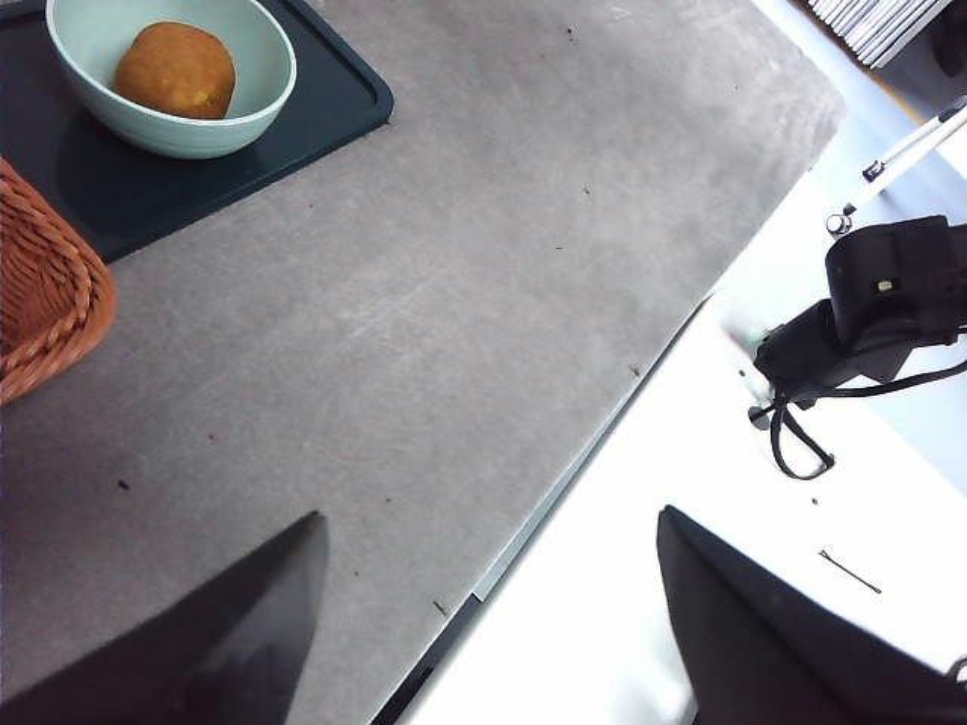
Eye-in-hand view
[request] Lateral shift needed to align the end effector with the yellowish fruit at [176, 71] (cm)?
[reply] left 16.9 centimetres
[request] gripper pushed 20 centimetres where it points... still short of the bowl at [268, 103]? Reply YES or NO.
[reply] YES
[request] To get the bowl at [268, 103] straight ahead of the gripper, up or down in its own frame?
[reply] up
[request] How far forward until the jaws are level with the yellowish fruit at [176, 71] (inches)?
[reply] 11.4 inches
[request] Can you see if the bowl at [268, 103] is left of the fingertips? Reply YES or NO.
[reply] YES
